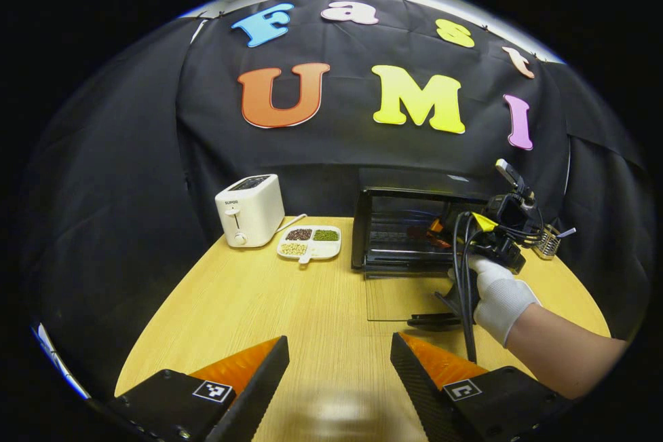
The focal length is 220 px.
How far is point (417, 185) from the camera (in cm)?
36.8
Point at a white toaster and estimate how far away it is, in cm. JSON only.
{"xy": [249, 202], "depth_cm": 43.6}
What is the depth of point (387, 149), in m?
0.59
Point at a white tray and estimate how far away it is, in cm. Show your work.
Location: (321, 250)
Endpoints: (278, 244), (341, 244)
Span in pixels = 341 − 278 = 63 px
Physical span ≈ 15.1 cm
Distance from the camera = focal length × physical span / span in pixels = 220 × 15.1 / 63 = 52.7 cm
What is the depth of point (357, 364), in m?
0.26
